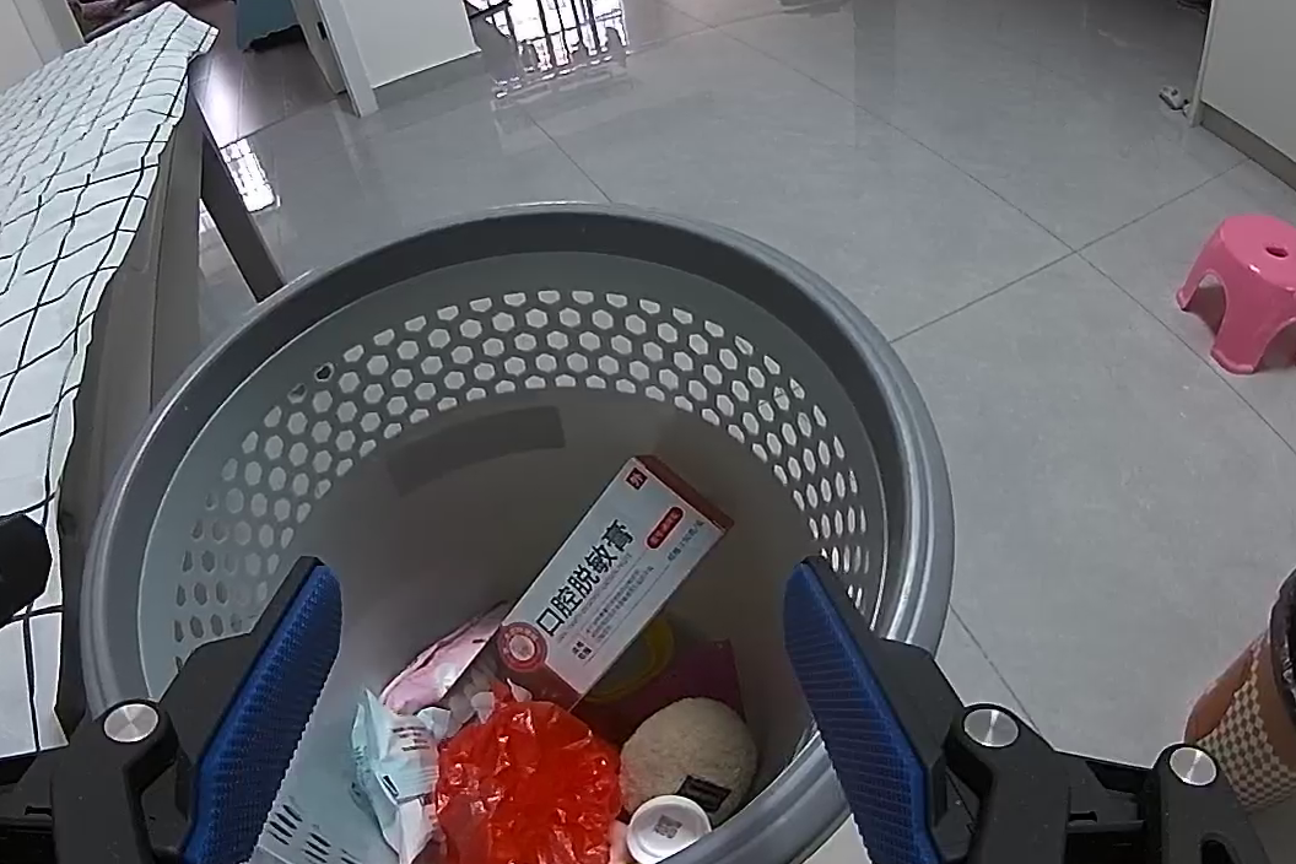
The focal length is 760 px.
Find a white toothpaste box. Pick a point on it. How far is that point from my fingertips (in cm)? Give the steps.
Where the fingertips would meet: at (566, 605), depth: about 12.9 cm
White toothpaste box: at (620, 570), depth: about 32.0 cm
Ahead = object depth - fingertip depth = 32.0 - 12.9 = 19.1 cm
Right of the fingertips: about 2.5 cm
Down from the fingertips: about 3.8 cm
Straight-line distance = sqrt(ahead^2 + right^2 + down^2) = sqrt(19.1^2 + 2.5^2 + 3.8^2) = 19.6 cm
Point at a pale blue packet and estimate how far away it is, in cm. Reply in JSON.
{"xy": [384, 766], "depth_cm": 27.3}
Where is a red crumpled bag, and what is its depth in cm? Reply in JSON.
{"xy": [527, 793], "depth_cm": 27.3}
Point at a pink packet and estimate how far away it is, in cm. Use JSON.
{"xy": [441, 663], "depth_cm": 37.6}
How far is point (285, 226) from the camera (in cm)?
181.1
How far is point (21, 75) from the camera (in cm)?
164.4
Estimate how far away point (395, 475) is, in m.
0.35
